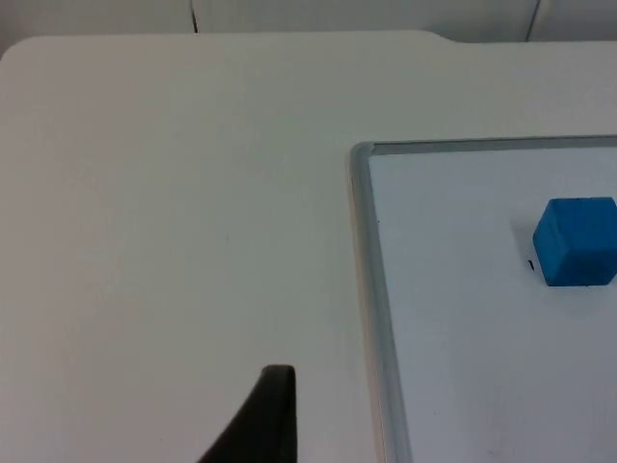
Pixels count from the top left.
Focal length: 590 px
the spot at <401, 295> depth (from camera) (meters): 0.468
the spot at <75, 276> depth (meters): 0.480
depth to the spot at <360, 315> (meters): 0.458
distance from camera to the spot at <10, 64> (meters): 0.652
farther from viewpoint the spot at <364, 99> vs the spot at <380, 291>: spot at <364, 99>
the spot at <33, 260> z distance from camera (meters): 0.489
